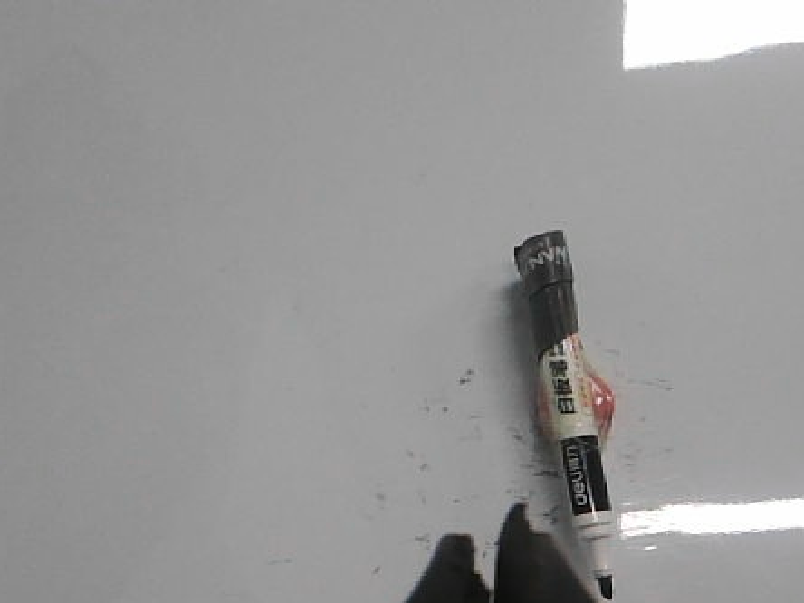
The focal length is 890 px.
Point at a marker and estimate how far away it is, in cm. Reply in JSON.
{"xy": [569, 388], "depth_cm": 32.6}
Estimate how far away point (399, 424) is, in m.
0.354
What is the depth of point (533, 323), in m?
0.335
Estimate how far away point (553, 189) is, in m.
0.371
